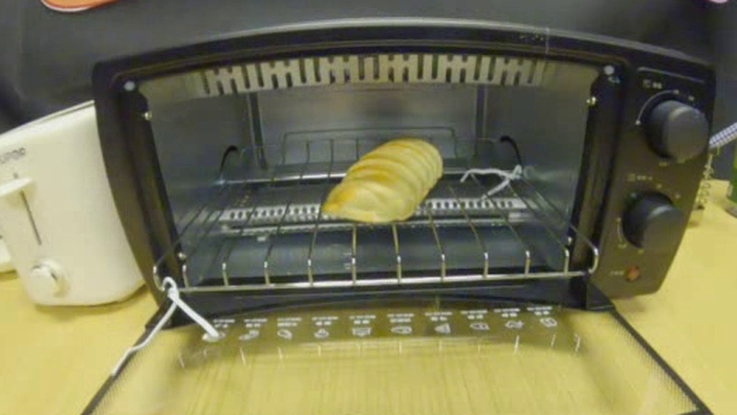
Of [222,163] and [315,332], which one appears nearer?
[315,332]

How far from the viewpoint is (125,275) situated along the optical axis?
282mm

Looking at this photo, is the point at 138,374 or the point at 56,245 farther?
the point at 56,245

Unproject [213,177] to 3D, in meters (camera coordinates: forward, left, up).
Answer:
(0.305, 0.108, 0.027)

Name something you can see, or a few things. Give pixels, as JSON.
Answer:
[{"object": "wire rack", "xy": [377, 239]}]

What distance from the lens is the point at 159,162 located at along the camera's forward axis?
0.701 feet

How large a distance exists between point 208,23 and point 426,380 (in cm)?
60.8

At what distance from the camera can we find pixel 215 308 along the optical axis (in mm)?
242

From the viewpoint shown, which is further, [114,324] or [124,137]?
[114,324]

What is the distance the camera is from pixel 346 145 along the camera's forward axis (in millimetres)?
429

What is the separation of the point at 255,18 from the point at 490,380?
59.8 cm

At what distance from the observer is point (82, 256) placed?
262 mm

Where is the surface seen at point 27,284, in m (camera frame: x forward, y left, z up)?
(0.270, 0.264, -0.050)

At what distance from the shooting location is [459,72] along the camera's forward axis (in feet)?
0.694

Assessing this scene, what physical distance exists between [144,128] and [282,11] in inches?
18.39

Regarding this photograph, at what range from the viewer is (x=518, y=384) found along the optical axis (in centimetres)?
20.2

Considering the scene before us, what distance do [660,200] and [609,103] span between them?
68 mm

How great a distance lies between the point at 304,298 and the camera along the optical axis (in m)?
0.247
